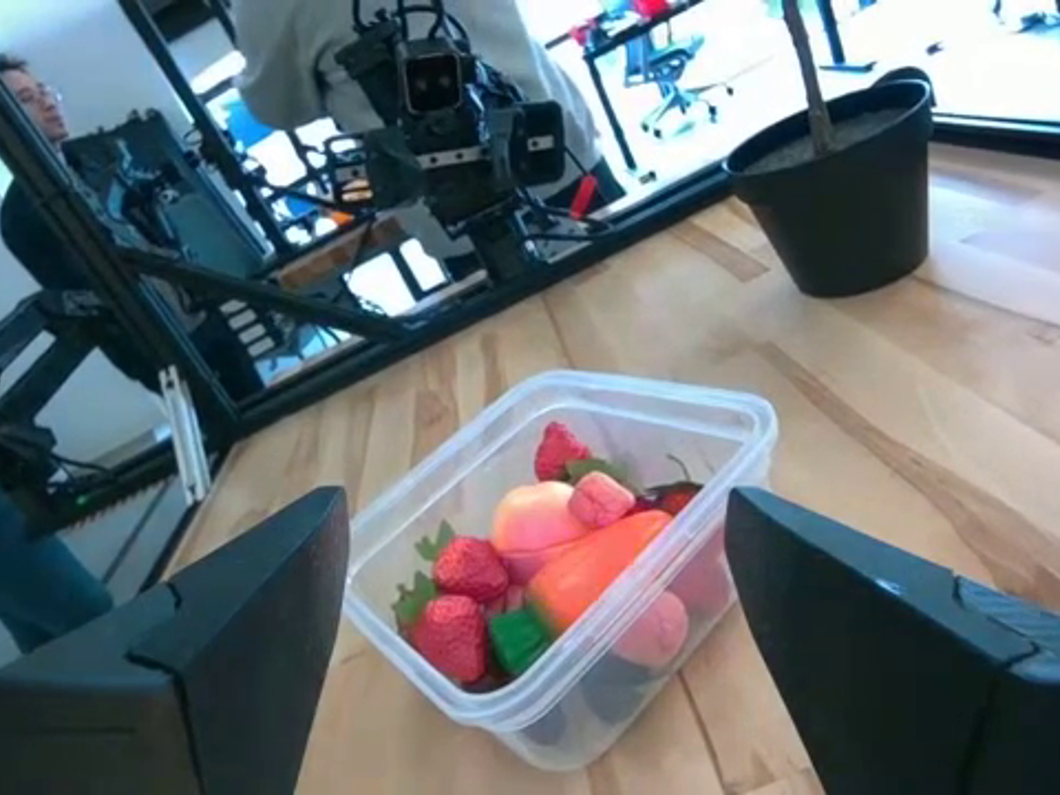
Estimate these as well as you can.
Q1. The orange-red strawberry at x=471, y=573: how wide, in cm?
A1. 3.1 cm.

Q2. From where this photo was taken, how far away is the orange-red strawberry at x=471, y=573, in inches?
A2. 12.3 in.

